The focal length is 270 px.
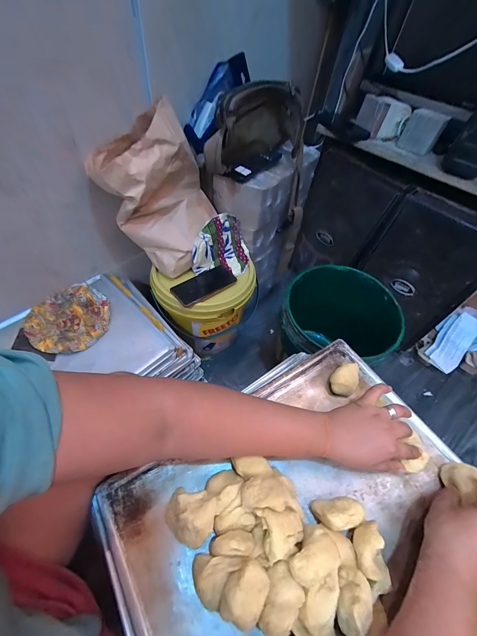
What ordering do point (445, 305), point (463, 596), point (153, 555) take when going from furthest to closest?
point (445, 305) → point (153, 555) → point (463, 596)

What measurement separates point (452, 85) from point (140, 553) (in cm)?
112.5

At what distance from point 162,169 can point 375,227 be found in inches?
24.11

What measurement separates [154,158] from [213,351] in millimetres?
566

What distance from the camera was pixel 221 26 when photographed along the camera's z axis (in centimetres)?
54.2

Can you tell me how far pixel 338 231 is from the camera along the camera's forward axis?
0.958 meters

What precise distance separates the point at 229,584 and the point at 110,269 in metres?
0.731

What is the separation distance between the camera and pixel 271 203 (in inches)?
27.53

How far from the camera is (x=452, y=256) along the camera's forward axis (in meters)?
0.705

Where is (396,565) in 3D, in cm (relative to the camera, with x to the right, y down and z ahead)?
(19.0, 29.8, 32.2)

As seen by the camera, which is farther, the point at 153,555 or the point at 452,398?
the point at 452,398

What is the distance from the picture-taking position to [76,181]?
1.752ft

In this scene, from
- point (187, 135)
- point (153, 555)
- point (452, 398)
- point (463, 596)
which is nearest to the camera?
point (463, 596)

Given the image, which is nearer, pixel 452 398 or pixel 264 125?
pixel 264 125

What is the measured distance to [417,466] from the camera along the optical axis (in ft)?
1.213

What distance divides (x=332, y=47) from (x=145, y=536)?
3.947 feet

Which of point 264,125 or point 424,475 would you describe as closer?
point 424,475

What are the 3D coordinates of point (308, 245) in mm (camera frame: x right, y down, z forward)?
(263, -274, 1009)

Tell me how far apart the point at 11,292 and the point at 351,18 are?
3.576 ft

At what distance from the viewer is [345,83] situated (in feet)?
2.365

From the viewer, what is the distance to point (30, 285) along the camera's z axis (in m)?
0.621

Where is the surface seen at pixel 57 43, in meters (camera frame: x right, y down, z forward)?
(-0.183, -0.278, 0.271)

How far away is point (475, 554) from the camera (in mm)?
269
